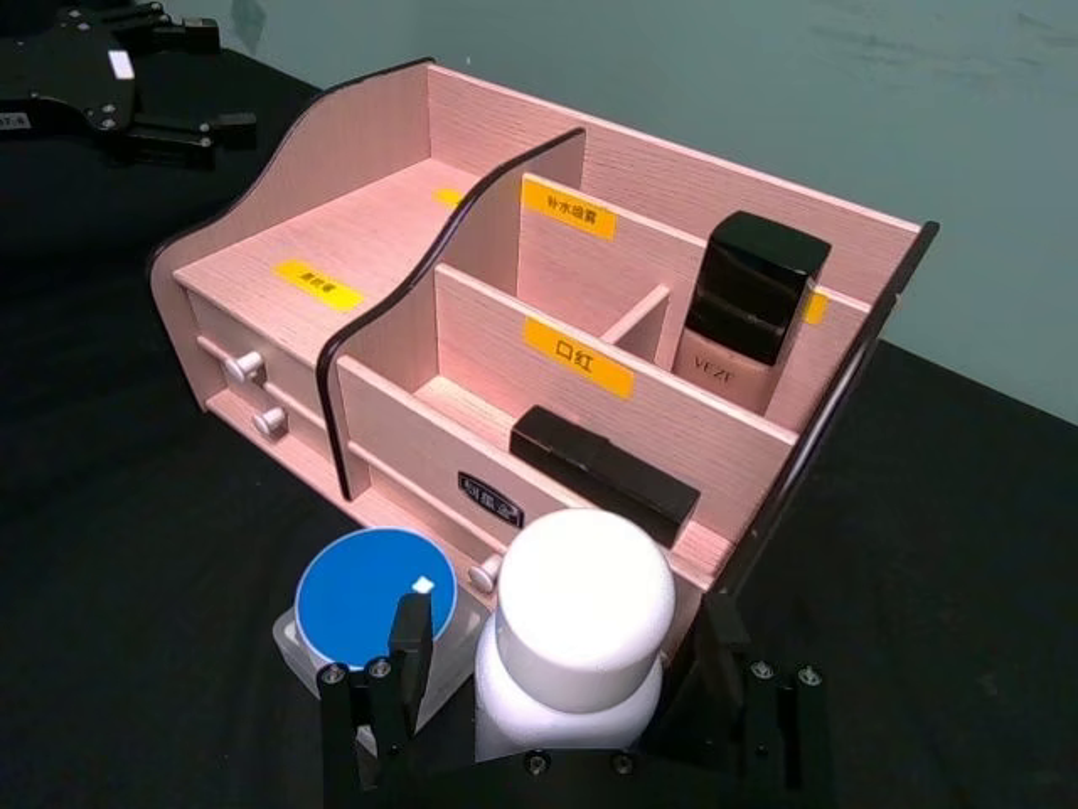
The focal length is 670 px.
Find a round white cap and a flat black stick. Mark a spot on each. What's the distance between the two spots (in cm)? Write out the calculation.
Round white cap: pixel (581, 592), depth ~ 12.3 cm
Flat black stick: pixel (598, 474), depth ~ 25.3 cm
Difference across the image ~ 1.8 cm
Depth difference = 25.3 - 12.3 = 13.0 cm
Total distance = sqrt(difference across the image**2 + depth difference**2) = sqrt(1.8**2 + 13.0**2) = 13.1 cm
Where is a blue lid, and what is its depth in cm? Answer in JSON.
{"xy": [373, 592], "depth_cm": 22.3}
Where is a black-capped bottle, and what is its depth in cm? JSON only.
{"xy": [750, 312], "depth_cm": 23.3}
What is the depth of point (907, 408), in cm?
38.8
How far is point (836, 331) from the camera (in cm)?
24.8
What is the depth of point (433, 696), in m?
0.233
